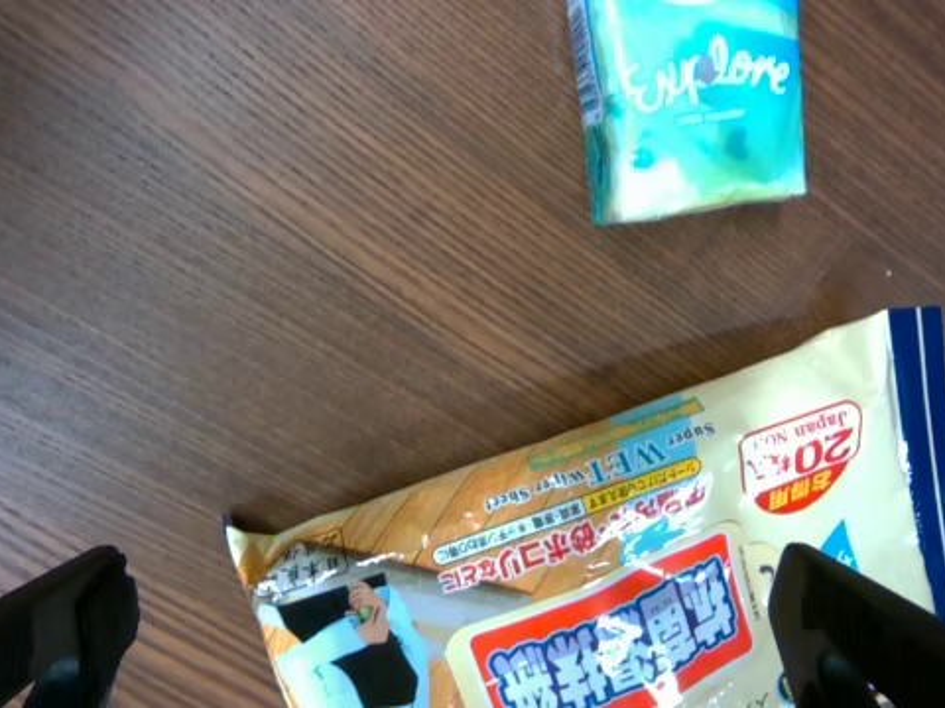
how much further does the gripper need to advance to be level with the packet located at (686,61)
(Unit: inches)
About 4 inches.
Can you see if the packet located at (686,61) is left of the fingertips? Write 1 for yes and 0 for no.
0
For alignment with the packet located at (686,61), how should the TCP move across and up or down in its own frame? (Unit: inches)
2 inches right, then 3 inches up.
